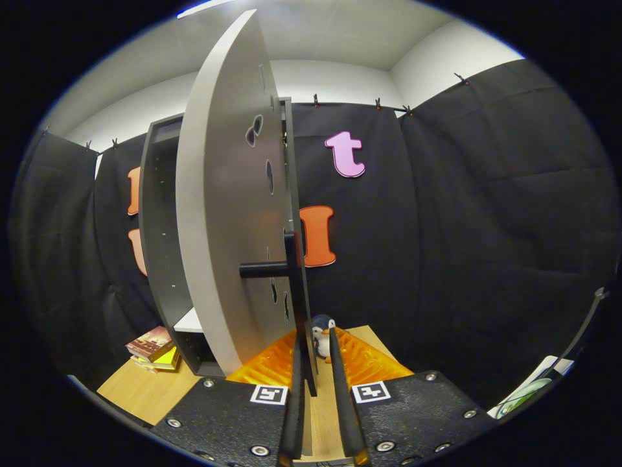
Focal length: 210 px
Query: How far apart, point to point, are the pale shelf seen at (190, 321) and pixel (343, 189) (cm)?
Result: 86.2 cm
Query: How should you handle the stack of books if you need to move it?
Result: Support it from below and keep it level.
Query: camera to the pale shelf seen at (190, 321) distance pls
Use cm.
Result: 45.8 cm
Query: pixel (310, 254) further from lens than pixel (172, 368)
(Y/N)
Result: Y
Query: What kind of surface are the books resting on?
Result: They are resting on a light wood-coloured surface.
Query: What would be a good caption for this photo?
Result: A robot gripper reaches toward a tall cabinet with its door standing open.
